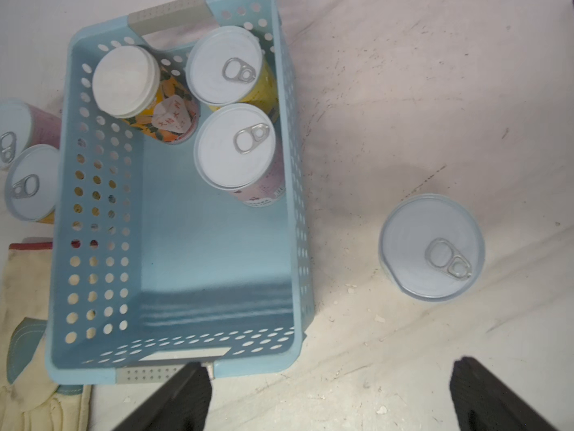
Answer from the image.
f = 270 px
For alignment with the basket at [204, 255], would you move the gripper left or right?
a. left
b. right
a.

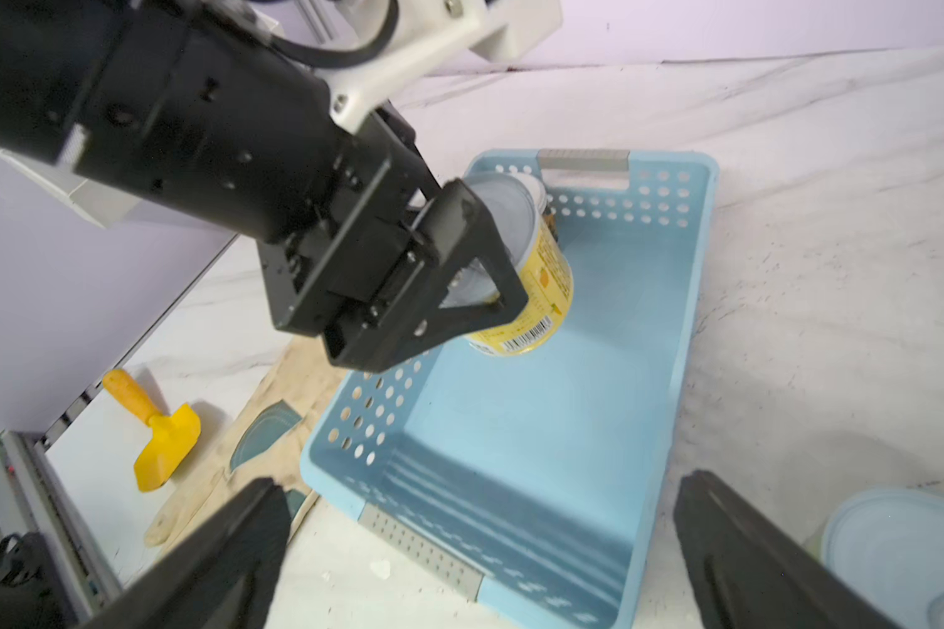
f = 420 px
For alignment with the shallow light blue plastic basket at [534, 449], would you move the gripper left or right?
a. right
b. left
a.

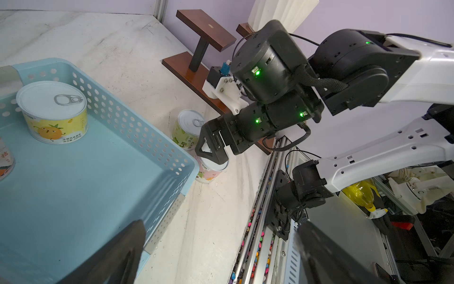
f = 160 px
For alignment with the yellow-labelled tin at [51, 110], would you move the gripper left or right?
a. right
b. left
b.

